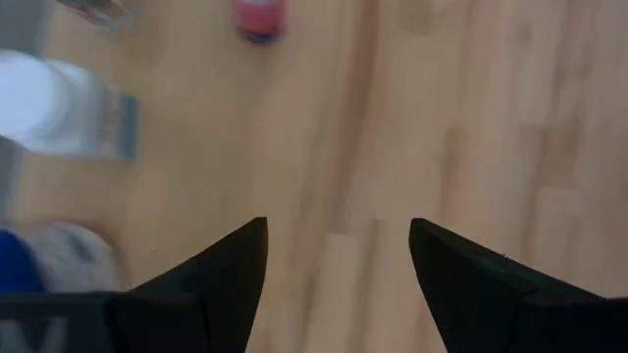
[request] What sign is the white cap located at (35, 93)'s horizontal offset from centre if rightward counts as positive, positive or negative?
[reply] negative
[request] Would the white cap located at (35, 93) be right of centre in a horizontally flipped copy of this image?
[reply] yes
[request] Where should a highlight box go to cover the white bottle located at (69, 117), left or right?
[reply] left
